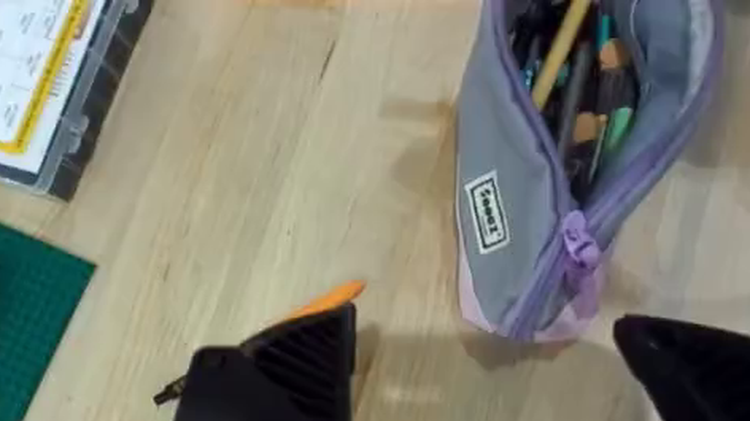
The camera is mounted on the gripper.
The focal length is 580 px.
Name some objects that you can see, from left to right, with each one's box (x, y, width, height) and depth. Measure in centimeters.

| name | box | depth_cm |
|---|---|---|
| yellow pencil | [284, 280, 81, 41] | 35.3 |
| gray pencil case | [456, 0, 267, 342] | 27.5 |
| yellow pencil | [532, 0, 59, 110] | 32.7 |

